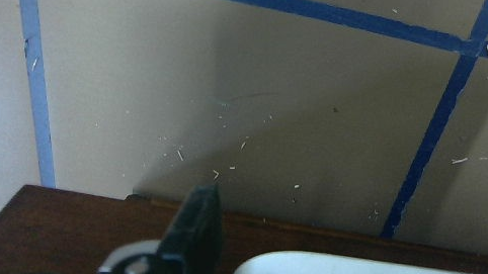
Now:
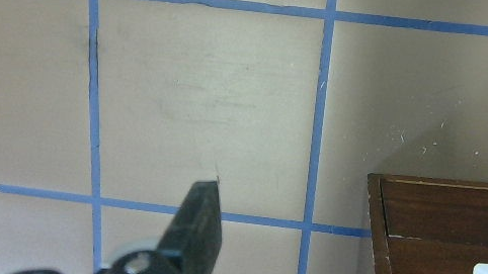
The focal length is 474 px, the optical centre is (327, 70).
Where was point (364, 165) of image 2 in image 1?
[124, 183]
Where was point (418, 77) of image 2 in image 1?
[199, 71]
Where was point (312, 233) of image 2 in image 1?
hidden
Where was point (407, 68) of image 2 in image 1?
[179, 55]
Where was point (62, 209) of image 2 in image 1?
out of view
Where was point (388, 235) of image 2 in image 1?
out of view
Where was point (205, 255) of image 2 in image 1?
on the gripper
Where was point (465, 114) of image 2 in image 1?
[279, 135]
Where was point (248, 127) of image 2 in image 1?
out of view
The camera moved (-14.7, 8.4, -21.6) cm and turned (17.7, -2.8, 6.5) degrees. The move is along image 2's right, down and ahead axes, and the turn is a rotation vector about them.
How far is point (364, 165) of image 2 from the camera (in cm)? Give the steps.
Match in image 1: (124, 183)
Lens distortion: small
Corrected for the turn = (124, 183) rotated by (-17.7, 2.8, -6.5) degrees = (149, 377)
Shift in x = 149 - 364 = -215 px
Pixels from centre = 149 - 327 = -178 px
Depth = (focal length · move right - pixels from centre · move ahead) / shift = (474 · (-14.7) - (-178) · (-21.6)) / (-215) = (-6967.8 - 3844.8) / (-215) = -10812.6 / (-215) = 50.3 cm
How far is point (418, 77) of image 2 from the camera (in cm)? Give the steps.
Match in image 1: (199, 71)
Lens distortion: small
Corrected for the turn = (199, 71) rotated by (-17.7, 2.8, -6.5) degrees = (227, 235)
Shift in x = 227 - 418 = -191 px
Pixels from centre = 227 - 327 = -100 px
Depth = (focal length · move right - pixels from centre · move ahead) / shift = (474 · (-14.7) - (-100) · (-21.6)) / (-191) = (-6967.8 - 2160) / (-191) = -9127.8 / (-191) = 47.8 cm
